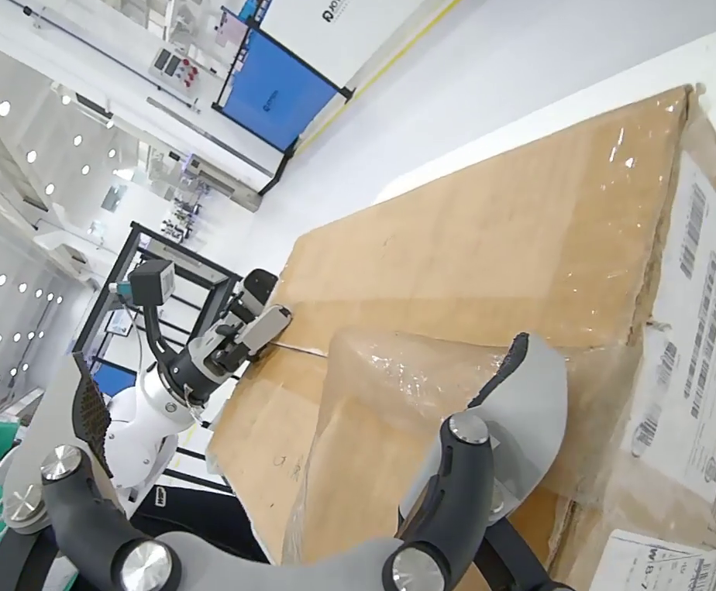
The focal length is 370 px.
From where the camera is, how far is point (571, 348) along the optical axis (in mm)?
125

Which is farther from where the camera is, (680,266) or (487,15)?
(487,15)

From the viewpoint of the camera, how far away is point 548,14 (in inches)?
67.09

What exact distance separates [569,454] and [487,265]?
8.3cm

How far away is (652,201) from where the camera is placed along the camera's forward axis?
126 mm

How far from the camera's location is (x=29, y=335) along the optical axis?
472.7 cm

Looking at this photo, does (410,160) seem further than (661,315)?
Yes

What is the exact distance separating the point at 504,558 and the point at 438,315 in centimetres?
11.2

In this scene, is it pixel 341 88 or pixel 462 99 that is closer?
pixel 462 99

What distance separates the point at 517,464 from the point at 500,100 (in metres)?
1.938

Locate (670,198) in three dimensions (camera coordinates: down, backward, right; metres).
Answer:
(-0.029, -0.125, 0.095)

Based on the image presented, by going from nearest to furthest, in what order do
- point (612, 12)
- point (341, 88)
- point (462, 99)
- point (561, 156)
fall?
1. point (561, 156)
2. point (612, 12)
3. point (462, 99)
4. point (341, 88)

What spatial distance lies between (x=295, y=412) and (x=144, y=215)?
542.7 cm

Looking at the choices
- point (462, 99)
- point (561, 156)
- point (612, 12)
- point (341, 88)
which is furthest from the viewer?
point (341, 88)

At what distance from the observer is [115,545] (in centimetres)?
5.2

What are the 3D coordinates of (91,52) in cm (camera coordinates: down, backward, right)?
(-223.9, -308.0, -241.8)

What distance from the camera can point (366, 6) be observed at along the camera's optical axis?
2.863 metres

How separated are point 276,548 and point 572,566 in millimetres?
148

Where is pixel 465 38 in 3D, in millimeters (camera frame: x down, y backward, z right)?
(-1477, -2275, 603)

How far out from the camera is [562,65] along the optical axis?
4.903 ft

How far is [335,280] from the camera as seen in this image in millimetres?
290

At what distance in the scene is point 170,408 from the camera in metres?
0.336

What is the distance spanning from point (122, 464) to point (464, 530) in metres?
0.390
